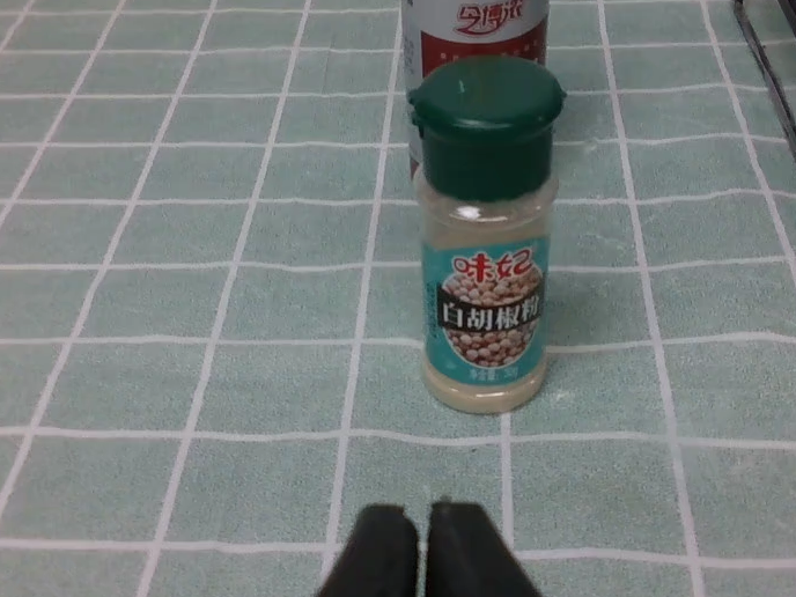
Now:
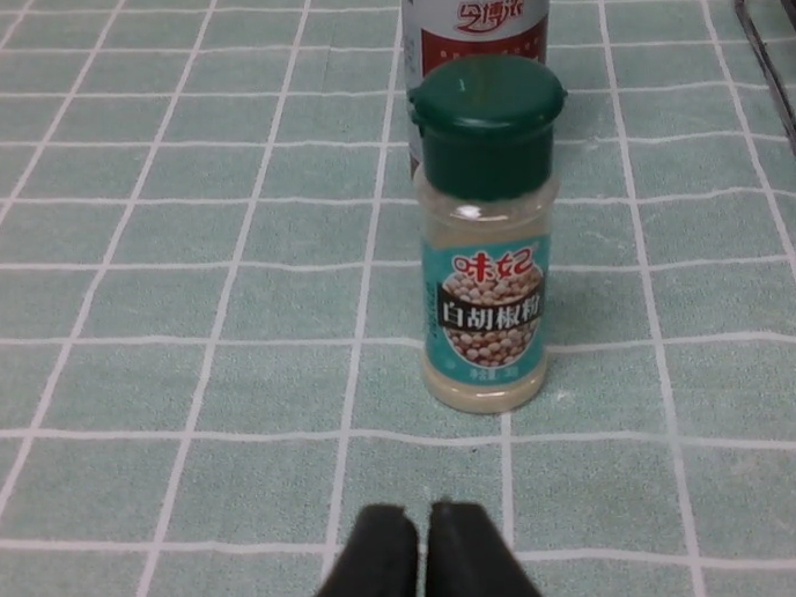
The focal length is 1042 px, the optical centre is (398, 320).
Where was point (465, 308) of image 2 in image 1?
[465, 308]
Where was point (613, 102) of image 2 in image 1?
[613, 103]
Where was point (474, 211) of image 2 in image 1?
[474, 211]
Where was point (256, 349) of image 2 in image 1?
[256, 350]
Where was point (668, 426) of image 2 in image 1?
[667, 426]
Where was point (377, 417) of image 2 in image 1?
[377, 416]
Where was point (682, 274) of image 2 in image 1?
[681, 275]
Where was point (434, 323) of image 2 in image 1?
[434, 323]
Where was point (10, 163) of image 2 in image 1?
[11, 164]
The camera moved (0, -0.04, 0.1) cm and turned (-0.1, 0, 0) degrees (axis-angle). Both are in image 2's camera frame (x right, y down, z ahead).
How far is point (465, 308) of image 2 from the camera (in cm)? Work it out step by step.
Match in image 1: (465, 308)
Lens distortion: small
Corrected for the turn = (465, 308) rotated by (0.1, 0, 0) degrees = (465, 306)
Parallax in y = 306 - 308 = -2 px, too small to triangulate
Depth ≈ 28.6 cm
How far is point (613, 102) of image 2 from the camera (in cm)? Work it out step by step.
Match in image 1: (613, 103)
Lens distortion: small
Corrected for the turn = (613, 103) rotated by (0.1, 0, 0) degrees = (613, 101)
Parallax in y = 101 - 102 = -1 px, too small to triangulate
Depth ≈ 43.8 cm
